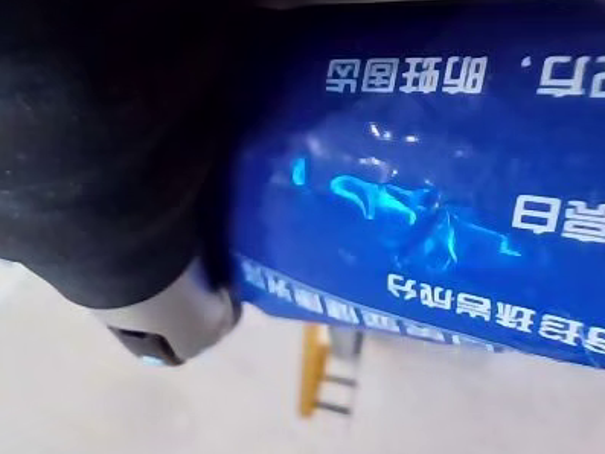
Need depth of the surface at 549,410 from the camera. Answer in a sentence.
Along the camera's viewing axis, the surface at 549,410 is 0.570 m out.
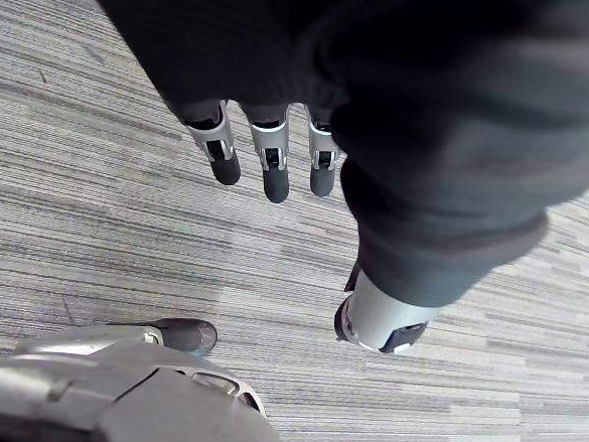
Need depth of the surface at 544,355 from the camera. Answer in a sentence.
Along the camera's viewing axis, the surface at 544,355 is 0.808 m out.
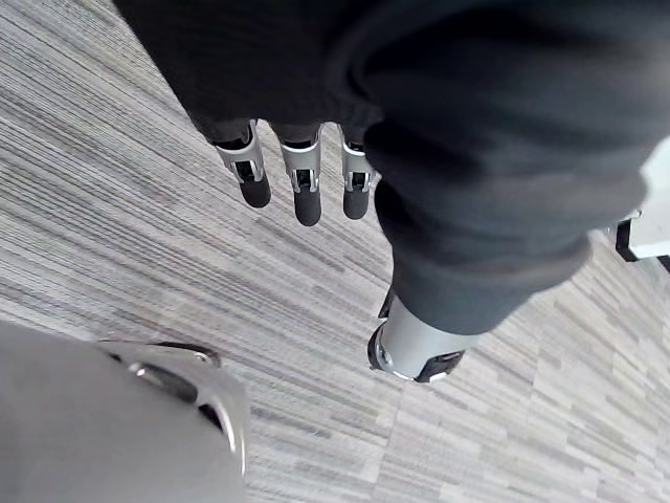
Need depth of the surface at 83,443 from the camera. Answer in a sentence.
Along the camera's viewing axis, the surface at 83,443 is 0.154 m out.
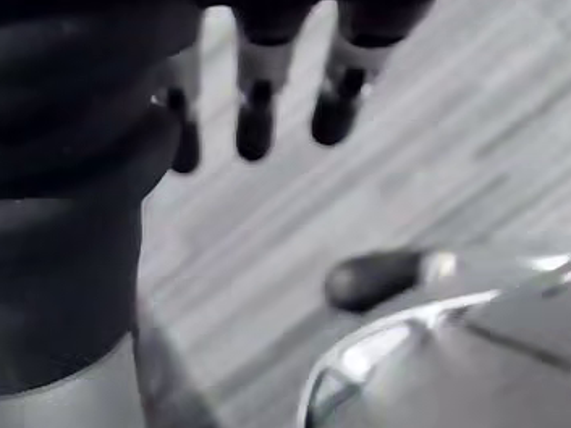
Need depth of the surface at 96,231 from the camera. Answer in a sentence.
Along the camera's viewing axis, the surface at 96,231 is 0.061 m out.
